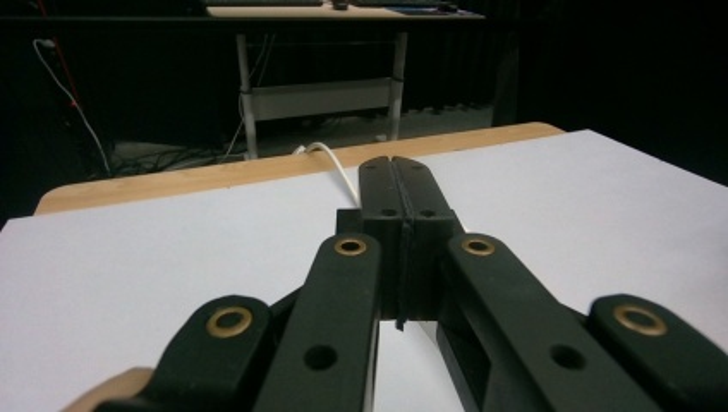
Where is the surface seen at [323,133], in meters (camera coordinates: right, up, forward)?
(-0.245, 0.443, 2.254)

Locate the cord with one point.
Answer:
(345, 179)

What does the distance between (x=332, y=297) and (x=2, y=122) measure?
1557 millimetres

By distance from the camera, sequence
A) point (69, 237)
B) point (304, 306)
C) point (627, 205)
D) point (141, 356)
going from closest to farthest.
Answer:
point (304, 306) < point (141, 356) < point (69, 237) < point (627, 205)

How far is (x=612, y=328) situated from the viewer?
58mm

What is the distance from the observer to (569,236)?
380mm

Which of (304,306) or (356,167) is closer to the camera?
(304,306)

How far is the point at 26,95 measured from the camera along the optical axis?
1.17 m

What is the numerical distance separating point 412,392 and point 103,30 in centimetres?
113.2

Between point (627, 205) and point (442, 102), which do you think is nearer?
point (627, 205)

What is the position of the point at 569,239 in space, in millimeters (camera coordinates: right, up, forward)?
(207, -33, 375)

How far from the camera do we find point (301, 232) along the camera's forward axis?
0.36m

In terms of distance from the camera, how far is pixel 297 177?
0.45 meters

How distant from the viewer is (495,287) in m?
0.07

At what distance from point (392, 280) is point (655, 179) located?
561 millimetres

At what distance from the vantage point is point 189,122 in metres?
1.87

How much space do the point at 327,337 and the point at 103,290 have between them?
1.000 feet

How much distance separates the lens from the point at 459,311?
0.08 meters
